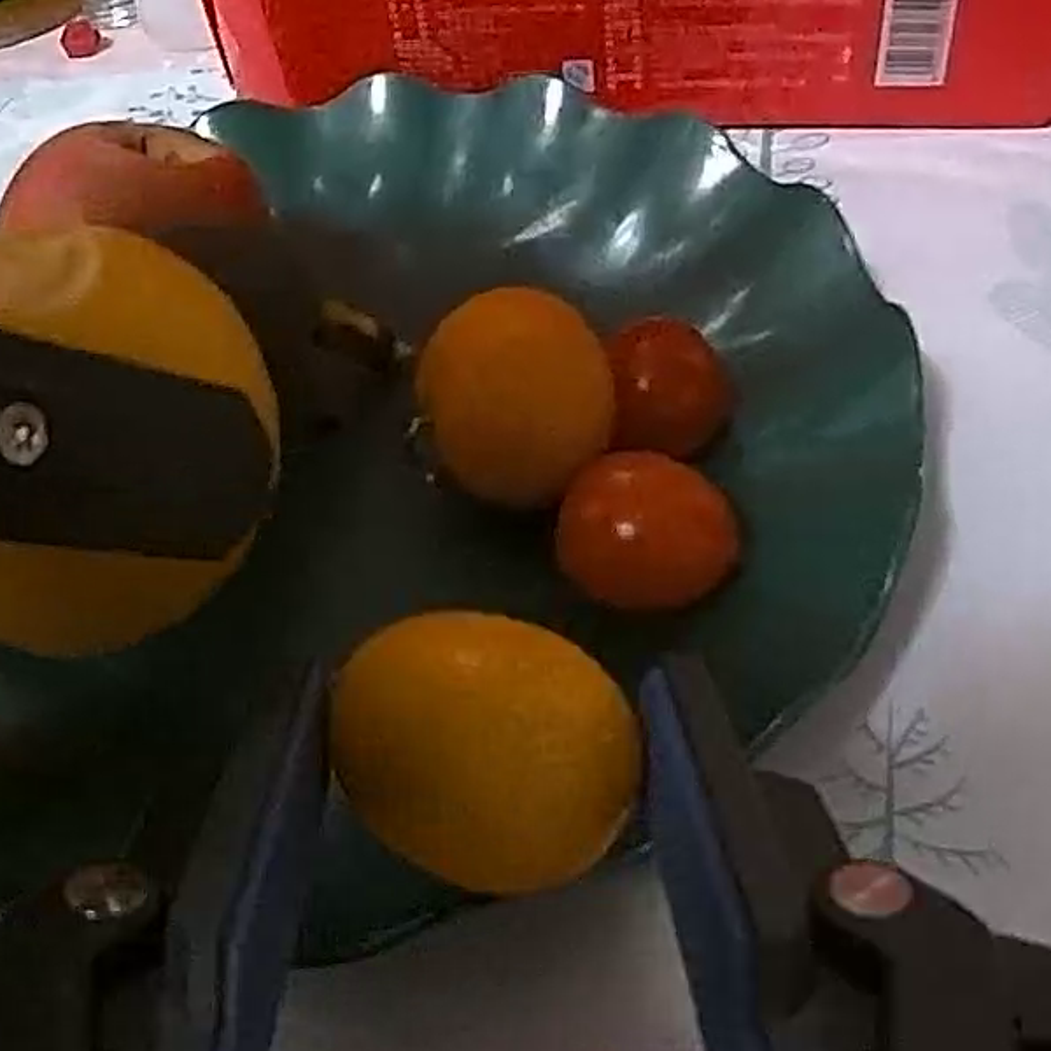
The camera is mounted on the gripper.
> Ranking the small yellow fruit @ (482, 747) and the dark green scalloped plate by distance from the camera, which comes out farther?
the dark green scalloped plate
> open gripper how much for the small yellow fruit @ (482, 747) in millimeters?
approximately 36 mm
